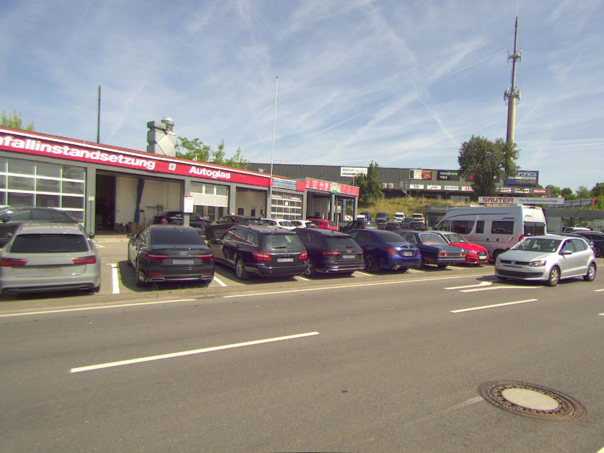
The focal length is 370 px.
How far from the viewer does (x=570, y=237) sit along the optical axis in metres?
11.9

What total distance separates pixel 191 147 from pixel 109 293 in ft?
139

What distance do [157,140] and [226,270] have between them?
2830 cm

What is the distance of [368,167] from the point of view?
7386 centimetres

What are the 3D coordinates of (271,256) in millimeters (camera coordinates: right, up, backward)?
(-839, -780, -10224)

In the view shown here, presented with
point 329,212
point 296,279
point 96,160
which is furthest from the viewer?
point 329,212

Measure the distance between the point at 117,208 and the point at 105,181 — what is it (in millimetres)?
9126

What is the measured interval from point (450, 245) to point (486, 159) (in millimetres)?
54308

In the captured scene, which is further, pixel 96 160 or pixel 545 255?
pixel 96 160

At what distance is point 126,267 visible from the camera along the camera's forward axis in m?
11.3

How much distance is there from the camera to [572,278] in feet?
37.6

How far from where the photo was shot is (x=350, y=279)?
10.7 m

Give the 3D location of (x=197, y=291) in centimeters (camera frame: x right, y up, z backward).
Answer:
(-240, -144, -860)

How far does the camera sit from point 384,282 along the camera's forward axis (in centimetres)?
1008

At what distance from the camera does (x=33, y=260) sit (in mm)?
7329

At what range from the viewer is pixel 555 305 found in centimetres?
742

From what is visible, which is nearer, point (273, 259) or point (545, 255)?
point (273, 259)

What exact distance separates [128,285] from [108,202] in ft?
73.8

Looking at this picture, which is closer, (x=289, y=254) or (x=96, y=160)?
(x=289, y=254)

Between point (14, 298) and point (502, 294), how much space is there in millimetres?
10292

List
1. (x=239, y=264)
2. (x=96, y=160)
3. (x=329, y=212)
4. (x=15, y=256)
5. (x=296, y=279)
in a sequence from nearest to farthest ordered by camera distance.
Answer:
(x=15, y=256) < (x=296, y=279) < (x=239, y=264) < (x=96, y=160) < (x=329, y=212)

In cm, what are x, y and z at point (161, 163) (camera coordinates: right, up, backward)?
(-827, 358, -2221)

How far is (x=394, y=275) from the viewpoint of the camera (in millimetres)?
11678
